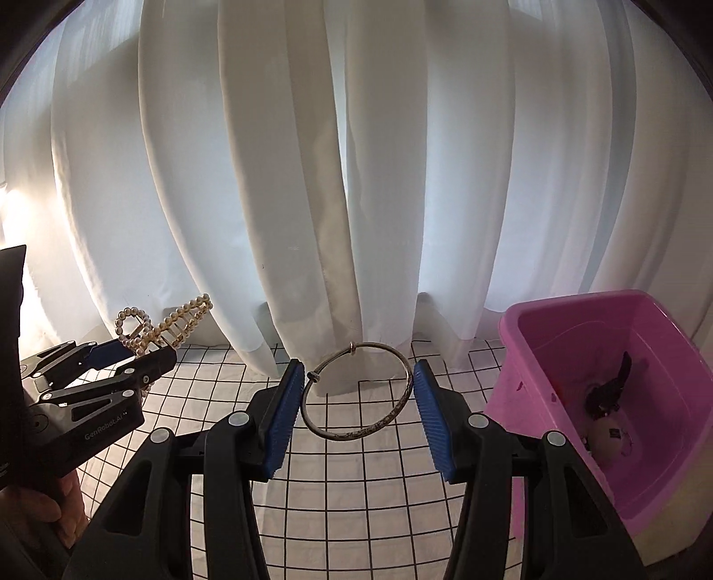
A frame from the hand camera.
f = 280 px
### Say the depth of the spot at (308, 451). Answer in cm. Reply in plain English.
The spot at (308, 451) sits about 31.7 cm away.

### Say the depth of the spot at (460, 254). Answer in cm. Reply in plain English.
The spot at (460, 254) sits about 33.9 cm away.

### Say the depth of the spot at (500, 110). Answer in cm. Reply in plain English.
The spot at (500, 110) sits about 20.2 cm away.

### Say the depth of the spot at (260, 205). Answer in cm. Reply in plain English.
The spot at (260, 205) sits about 24.4 cm away.

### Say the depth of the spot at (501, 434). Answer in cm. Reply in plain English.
The spot at (501, 434) sits about 6.7 cm away.

